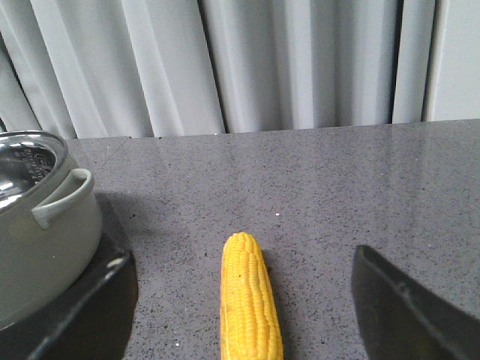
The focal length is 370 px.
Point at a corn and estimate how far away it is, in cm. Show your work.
Pixel: (247, 301)
Edges: (221, 296), (273, 295)
Apparent size = sqrt((273 - 221)^2 + (296 - 295)^2) = 52 px
Physical size: about 4.7 cm
Depth = focal length * physical size / apparent size = 370 * 4.7 / 52 = 33.4 cm
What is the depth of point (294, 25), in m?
0.610
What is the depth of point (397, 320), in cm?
8.5
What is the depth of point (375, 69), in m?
0.623
